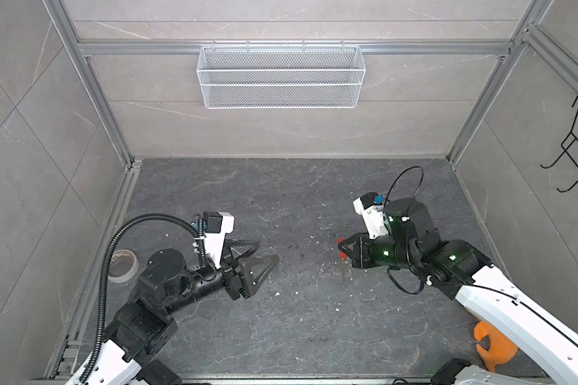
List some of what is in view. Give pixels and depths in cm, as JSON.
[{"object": "white wire mesh basket", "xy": [324, 81], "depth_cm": 89.7}]
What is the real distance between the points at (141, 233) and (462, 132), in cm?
110.1
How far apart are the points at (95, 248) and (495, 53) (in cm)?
130.1
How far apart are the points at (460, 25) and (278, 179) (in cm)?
68.3
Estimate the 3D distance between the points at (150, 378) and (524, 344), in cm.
62.5
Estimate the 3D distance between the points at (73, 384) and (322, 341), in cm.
55.2
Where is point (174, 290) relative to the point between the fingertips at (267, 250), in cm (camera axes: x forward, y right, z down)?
-12.7, -13.9, 3.6
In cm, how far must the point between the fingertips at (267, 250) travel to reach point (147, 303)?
22.4
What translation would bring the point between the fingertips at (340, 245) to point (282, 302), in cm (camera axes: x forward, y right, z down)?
14.0, -12.5, 17.3
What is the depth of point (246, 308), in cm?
88.7
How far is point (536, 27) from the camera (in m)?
0.870
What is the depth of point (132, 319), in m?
0.517
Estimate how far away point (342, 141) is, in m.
1.214
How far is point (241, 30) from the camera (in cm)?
90.8
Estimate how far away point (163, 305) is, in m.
0.513
